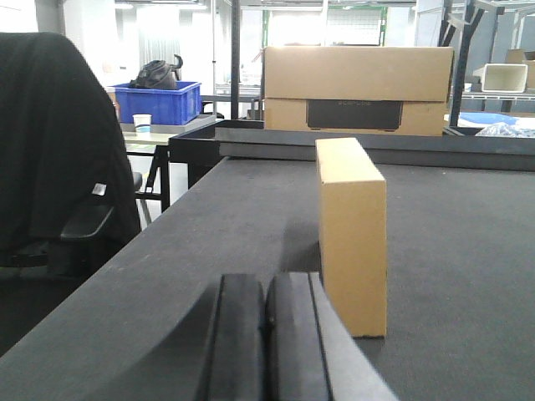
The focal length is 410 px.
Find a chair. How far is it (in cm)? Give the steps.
Position in the image: (58, 150)
Edge pixels: (70, 41), (70, 277)
Apparent size = 277 − 41 = 236 px
Actual size ≈ 62.2 cm
Depth = focal length × actual size / apparent size = 410 × 62.2 / 236 = 108.1 cm
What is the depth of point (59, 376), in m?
0.338
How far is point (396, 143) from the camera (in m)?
1.059
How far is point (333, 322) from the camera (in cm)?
8.9
